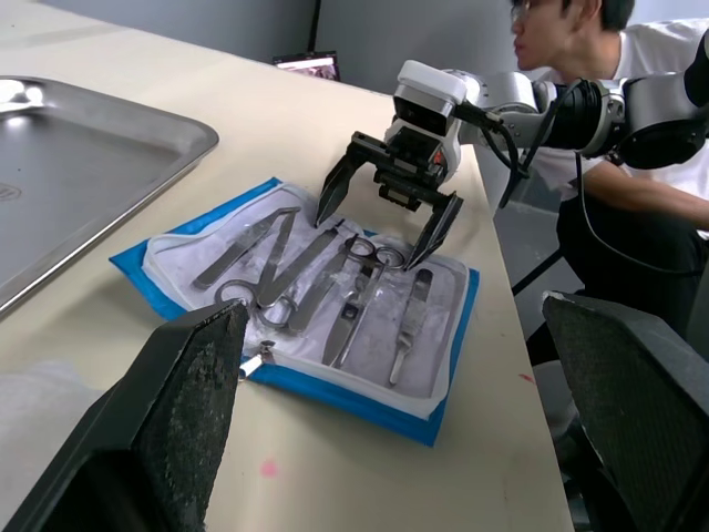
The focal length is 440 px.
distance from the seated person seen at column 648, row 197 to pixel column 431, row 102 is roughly 0.752 m
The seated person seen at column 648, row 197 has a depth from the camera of 0.837 m.
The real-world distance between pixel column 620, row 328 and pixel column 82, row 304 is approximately 0.239 m.
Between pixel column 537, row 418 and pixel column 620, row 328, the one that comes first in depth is pixel column 620, row 328.
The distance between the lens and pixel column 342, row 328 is 0.247 m.
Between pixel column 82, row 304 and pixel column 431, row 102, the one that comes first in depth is pixel column 82, row 304.
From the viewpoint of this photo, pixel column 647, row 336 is 0.070 m away.
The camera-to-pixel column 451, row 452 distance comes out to 0.201 m.
